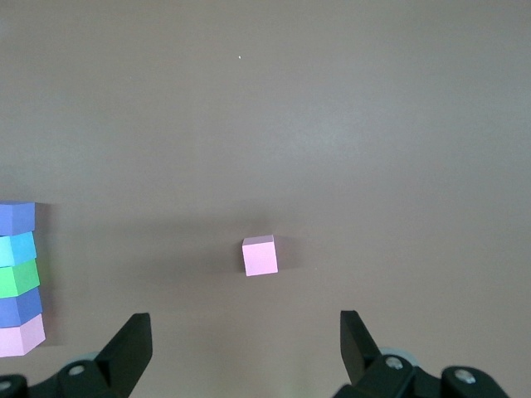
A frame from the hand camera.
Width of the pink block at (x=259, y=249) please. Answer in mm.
58 millimeters
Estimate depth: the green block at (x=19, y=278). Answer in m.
0.628 meters
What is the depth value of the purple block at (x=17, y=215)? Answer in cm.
62.2 centimeters
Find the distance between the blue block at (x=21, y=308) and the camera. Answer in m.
0.633 meters
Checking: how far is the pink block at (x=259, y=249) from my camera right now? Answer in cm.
60.4 centimeters
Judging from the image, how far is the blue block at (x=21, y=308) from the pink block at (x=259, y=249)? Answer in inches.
19.4 inches
